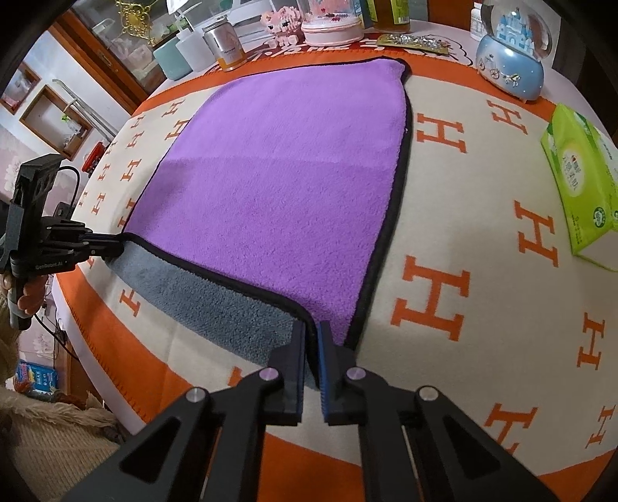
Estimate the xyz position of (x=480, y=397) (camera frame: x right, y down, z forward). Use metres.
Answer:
(0.107, 0.083, 0.102)

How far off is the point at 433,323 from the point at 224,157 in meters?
0.229

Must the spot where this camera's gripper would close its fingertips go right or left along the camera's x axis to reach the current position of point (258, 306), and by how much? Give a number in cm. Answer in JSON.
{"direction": "left", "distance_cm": 3.2}

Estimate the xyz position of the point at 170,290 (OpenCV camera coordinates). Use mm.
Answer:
(-114, 20, 169)

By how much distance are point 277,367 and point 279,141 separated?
0.188m

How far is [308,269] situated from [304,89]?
211 millimetres

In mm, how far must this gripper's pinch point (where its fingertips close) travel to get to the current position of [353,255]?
53

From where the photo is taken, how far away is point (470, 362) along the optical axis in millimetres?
112

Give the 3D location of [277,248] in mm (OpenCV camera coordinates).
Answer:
(-22, -12, 162)

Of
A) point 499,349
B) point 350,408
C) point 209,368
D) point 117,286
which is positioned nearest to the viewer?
point 350,408

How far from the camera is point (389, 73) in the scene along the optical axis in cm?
18.6

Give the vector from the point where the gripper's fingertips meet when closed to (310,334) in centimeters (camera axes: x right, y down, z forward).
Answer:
(-0.1, -0.1, -0.9)

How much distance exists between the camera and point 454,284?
0.129 metres

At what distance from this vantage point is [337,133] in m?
0.180

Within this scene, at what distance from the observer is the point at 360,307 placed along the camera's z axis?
0.136m

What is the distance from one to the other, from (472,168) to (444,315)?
120mm

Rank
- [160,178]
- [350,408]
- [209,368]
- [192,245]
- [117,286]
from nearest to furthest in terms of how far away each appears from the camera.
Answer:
[350,408]
[209,368]
[192,245]
[117,286]
[160,178]

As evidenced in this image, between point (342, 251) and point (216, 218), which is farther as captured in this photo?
point (216, 218)

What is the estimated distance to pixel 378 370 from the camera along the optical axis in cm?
12.7

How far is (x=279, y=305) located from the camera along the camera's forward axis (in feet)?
0.446

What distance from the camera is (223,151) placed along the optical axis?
211mm

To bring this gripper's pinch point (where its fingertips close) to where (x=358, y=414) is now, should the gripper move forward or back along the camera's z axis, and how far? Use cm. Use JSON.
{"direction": "back", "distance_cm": 6.5}

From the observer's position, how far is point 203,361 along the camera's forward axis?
0.156 metres

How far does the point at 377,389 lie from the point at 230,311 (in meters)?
0.107

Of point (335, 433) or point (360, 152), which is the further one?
point (360, 152)

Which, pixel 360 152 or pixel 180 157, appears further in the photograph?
pixel 180 157

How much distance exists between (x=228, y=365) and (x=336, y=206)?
0.447ft
